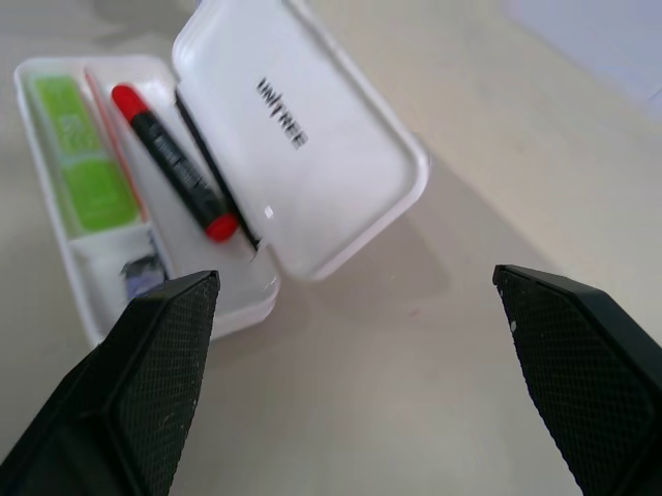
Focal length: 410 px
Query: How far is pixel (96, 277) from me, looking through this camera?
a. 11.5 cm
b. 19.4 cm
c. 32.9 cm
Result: b
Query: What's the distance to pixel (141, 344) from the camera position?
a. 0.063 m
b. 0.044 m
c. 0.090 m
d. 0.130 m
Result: a
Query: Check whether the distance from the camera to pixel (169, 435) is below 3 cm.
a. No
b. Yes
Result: a
